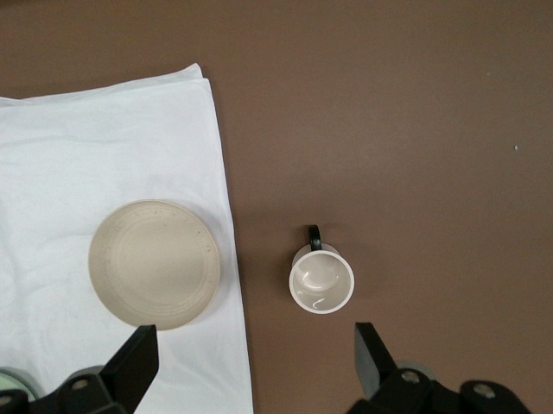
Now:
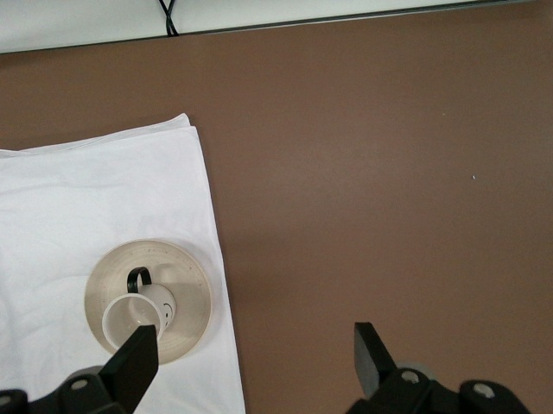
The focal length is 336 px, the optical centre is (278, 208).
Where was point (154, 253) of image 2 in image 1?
[161, 215]
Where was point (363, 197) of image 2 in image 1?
[389, 165]
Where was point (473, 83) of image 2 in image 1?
[527, 37]
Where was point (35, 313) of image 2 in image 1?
[40, 271]
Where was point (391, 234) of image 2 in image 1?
[417, 206]
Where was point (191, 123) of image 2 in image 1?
[203, 75]
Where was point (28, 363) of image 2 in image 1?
[34, 319]
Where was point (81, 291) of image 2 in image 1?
[86, 251]
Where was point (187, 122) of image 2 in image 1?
[200, 74]
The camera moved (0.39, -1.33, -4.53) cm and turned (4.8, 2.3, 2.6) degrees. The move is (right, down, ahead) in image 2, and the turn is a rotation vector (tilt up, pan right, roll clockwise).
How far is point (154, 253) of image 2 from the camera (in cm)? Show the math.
Same point in image 1: (161, 215)
Lens distortion: small
Corrected for the turn = (161, 215) rotated by (-4.8, -2.3, -2.6) degrees = (146, 249)
Parallax in x = 146 - 154 = -8 px, too small to triangulate
Depth ≈ 60.7 cm
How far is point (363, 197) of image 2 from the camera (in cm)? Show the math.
Same point in image 1: (389, 165)
Lens distortion: small
Corrected for the turn = (389, 165) rotated by (-4.8, -2.3, -2.6) degrees = (372, 189)
Parallax in x = 372 - 363 = 9 px, too small to triangulate
Depth ≈ 61.3 cm
